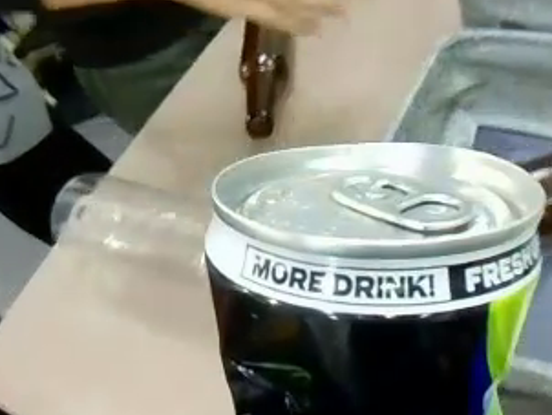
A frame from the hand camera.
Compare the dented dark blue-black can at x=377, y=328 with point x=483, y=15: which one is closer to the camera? The dented dark blue-black can at x=377, y=328.
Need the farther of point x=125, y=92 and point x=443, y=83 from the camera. Point x=125, y=92.
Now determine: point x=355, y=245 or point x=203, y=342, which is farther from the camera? Point x=203, y=342.
